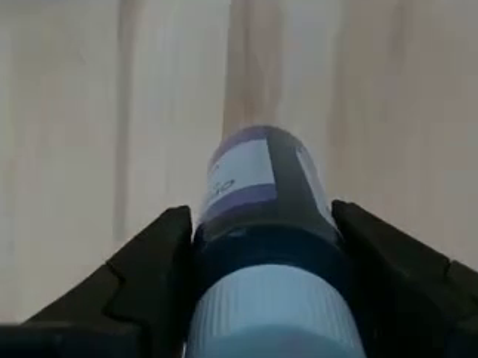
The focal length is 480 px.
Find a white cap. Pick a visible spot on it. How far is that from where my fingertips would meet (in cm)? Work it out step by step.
Where the fingertips would meet: pixel (255, 217), depth: about 11.0 cm
White cap: pixel (271, 314), depth: about 6.6 cm
Forward = object depth - fingertip depth = 6.6 - 11.0 = -4.4 cm
Right of the fingertips: about -0.2 cm
Down from the fingertips: about 0.6 cm
Distance = sqrt(forward^2 + right^2 + down^2) = sqrt((-4.4)^2 + (-0.2)^2 + 0.6^2) = 4.4 cm
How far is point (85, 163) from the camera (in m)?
0.215
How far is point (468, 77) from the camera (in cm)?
19.8
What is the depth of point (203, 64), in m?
0.203
